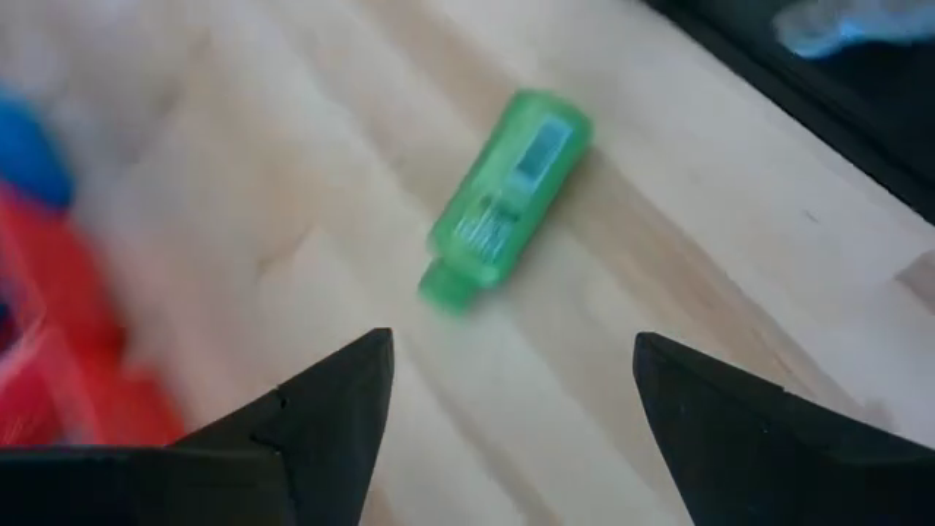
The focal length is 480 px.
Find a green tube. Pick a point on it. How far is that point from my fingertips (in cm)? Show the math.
Where the fingertips would meet: at (515, 350), depth ≈ 11.0 cm
Green tube: at (507, 197), depth ≈ 19.5 cm
Forward = object depth - fingertip depth = 19.5 - 11.0 = 8.5 cm
Right of the fingertips ≈ 0.5 cm
Down from the fingertips ≈ -4.8 cm
Straight-line distance = sqrt(forward^2 + right^2 + down^2) = sqrt(8.5^2 + 0.5^2 + (-4.8)^2) = 9.8 cm
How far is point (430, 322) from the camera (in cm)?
22.1
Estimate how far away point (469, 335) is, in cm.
21.5
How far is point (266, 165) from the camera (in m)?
0.26
